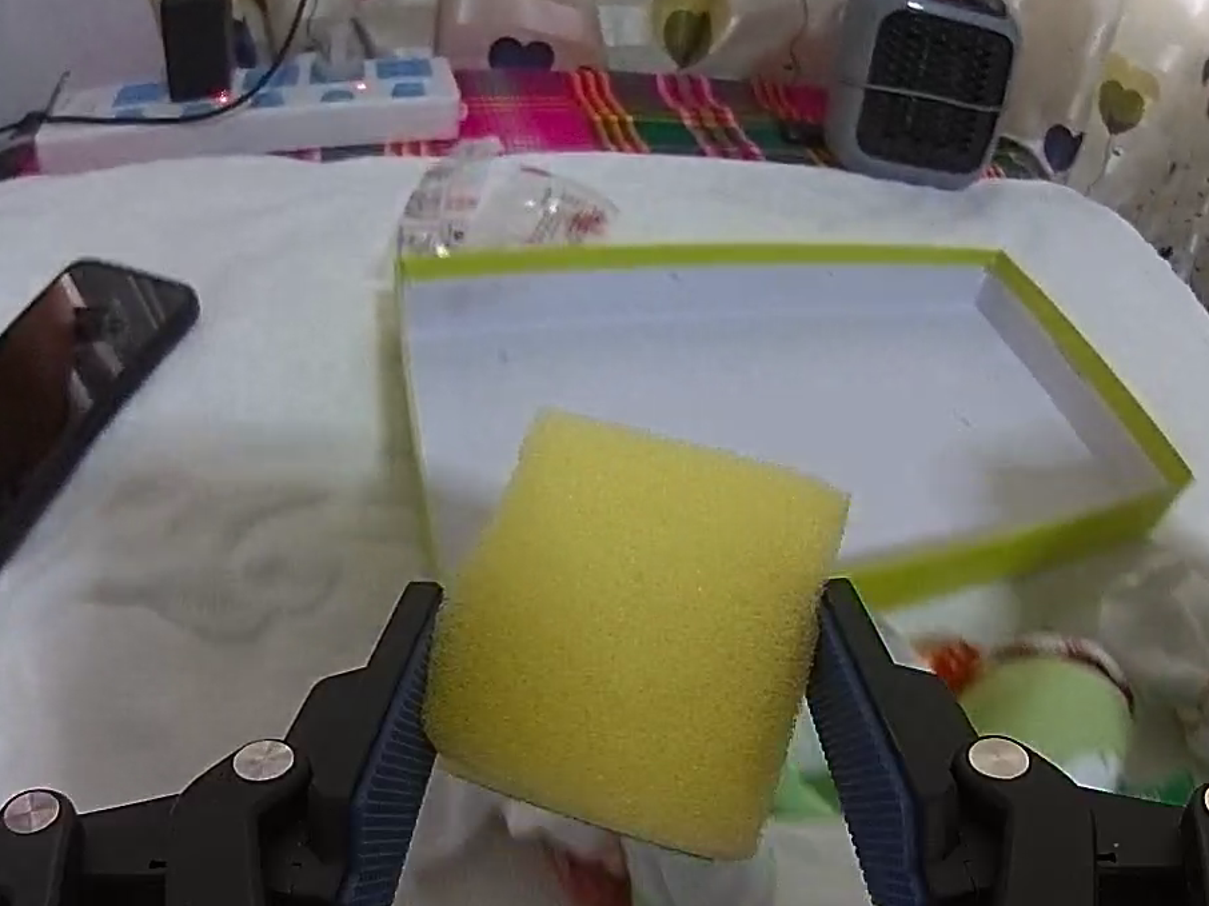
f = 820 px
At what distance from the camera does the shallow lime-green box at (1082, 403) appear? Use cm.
31.9 cm
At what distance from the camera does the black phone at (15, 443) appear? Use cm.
22.0 cm
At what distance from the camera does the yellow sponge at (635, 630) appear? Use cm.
10.7 cm
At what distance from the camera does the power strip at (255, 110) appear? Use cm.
40.7 cm
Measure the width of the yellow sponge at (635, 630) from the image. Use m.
0.050 m
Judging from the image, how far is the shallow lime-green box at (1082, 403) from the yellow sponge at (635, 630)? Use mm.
292 mm
